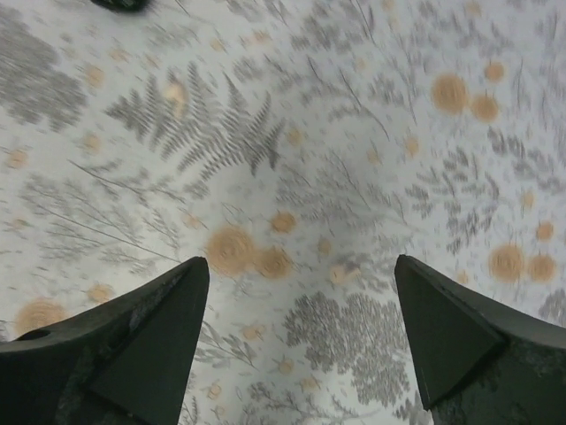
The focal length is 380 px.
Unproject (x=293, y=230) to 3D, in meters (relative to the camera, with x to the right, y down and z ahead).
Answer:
(0.010, 0.017, 0.359)

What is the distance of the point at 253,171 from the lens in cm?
35.6

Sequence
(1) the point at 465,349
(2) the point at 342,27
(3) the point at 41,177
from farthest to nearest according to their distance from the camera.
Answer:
1. (2) the point at 342,27
2. (3) the point at 41,177
3. (1) the point at 465,349

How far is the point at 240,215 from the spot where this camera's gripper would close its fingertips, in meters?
0.211

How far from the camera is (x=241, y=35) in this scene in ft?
1.165

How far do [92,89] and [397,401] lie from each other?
1.333ft

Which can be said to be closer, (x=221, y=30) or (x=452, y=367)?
(x=452, y=367)

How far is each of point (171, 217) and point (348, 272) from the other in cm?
17.1

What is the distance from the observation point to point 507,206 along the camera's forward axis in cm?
38.0

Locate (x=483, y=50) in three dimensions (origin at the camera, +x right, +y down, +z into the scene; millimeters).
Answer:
(204, -165, 378)

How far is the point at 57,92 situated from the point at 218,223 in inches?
7.01

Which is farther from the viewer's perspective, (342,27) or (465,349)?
(342,27)

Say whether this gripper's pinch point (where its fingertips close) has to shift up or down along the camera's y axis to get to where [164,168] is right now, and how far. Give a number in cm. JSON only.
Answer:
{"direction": "up", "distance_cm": 5.9}

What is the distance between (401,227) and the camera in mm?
369

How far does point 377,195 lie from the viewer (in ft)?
1.204

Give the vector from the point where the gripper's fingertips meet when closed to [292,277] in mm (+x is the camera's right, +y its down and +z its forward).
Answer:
(2, 41, 210)

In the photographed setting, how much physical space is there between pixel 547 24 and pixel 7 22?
1.689 feet

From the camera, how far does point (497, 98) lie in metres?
0.379

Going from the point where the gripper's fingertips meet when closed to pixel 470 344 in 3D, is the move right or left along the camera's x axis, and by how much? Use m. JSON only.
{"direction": "right", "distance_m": 0.033}

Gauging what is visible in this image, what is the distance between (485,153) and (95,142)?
1.216 ft

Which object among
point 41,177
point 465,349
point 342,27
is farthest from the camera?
point 342,27

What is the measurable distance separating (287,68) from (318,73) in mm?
30

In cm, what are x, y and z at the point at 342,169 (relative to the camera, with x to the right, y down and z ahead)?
(5.7, -4.1, 36.4)

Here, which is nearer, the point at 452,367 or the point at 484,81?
the point at 452,367

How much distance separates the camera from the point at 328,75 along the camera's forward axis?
0.363m

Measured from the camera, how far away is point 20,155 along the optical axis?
337mm

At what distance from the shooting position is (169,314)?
0.107m
